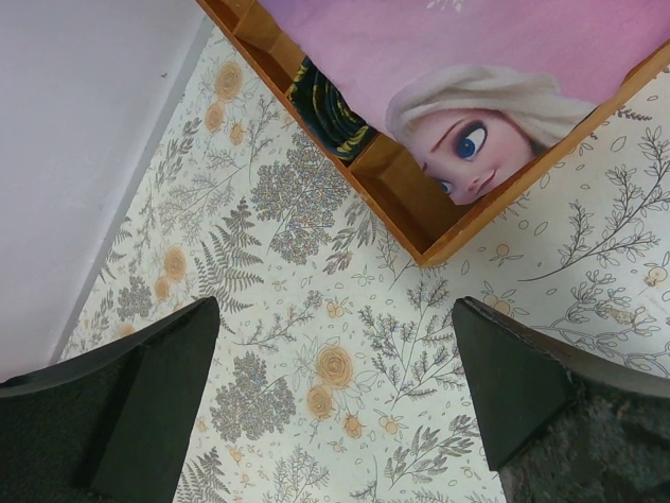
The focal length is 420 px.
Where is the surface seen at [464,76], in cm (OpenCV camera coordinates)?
(6.6, -8.9, 21.1)

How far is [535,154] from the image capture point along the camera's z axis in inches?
8.56

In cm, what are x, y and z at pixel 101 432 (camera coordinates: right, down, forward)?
(-4.4, 3.4, 7.7)

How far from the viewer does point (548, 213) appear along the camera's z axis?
0.275 metres

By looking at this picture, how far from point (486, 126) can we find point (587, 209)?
105 mm

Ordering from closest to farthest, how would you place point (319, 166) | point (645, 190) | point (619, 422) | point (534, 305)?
point (619, 422) < point (645, 190) < point (534, 305) < point (319, 166)

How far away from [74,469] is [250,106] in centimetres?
38.9

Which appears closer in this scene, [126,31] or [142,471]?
[142,471]

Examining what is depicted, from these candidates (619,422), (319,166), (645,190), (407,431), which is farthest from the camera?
(319,166)

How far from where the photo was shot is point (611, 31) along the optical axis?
0.599 ft

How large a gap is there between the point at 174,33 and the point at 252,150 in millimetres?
167

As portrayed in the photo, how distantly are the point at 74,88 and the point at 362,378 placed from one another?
0.405 meters

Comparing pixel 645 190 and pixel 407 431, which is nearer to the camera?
pixel 645 190

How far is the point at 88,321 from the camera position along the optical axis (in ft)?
1.998

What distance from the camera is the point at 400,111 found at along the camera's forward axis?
23.1 cm

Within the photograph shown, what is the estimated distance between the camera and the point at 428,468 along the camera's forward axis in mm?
331

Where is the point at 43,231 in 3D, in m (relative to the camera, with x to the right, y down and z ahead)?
(-0.365, -0.025, 0.517)

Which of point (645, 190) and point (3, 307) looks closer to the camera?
point (645, 190)

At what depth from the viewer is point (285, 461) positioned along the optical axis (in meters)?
0.414

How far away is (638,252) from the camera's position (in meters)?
0.250

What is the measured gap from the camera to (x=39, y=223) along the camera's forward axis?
505mm

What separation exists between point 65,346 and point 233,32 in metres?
0.563

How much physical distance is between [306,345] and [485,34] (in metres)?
0.289
